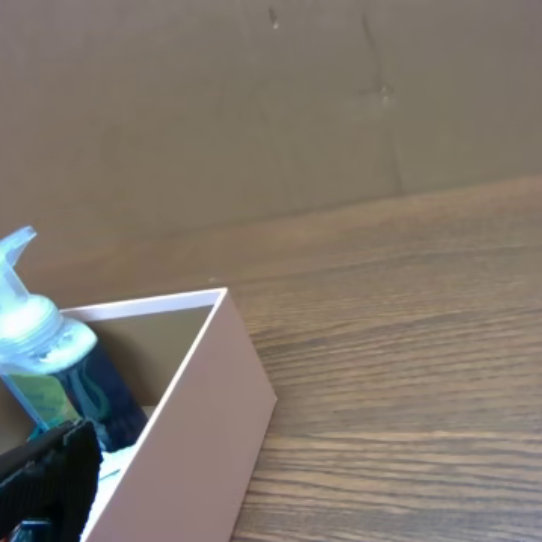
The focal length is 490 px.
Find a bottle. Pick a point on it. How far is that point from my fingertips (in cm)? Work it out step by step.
Where the fingertips would meet: at (323, 449), depth ≈ 9.5 cm
Bottle: at (52, 364), depth ≈ 30.6 cm
Ahead = object depth - fingertip depth = 30.6 - 9.5 = 21.1 cm
Right of the fingertips ≈ -17.1 cm
Down from the fingertips ≈ 2.5 cm
Total distance = √(ahead² + right² + down²) = √(21.1² + (-17.1)² + 2.5²) = 27.3 cm
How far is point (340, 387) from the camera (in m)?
0.367
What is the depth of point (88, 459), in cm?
9.3
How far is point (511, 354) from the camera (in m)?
0.349
